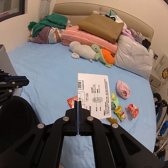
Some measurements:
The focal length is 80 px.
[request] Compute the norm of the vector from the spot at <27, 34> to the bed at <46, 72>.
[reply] Somewhere around 93.9 centimeters.
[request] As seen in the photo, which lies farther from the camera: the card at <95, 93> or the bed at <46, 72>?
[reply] The bed, by depth.
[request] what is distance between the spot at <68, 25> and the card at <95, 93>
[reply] 114.8 centimeters or so.
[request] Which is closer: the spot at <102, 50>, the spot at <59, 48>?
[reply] The spot at <102, 50> sits closer.
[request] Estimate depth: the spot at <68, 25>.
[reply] Roughly 89.1 centimeters from the viewpoint.
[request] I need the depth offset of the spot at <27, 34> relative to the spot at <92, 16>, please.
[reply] by 13.1 centimeters
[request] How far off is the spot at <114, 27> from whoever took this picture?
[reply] Estimated at 61.2 centimeters.
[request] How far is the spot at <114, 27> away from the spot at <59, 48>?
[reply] approx 62.7 centimeters
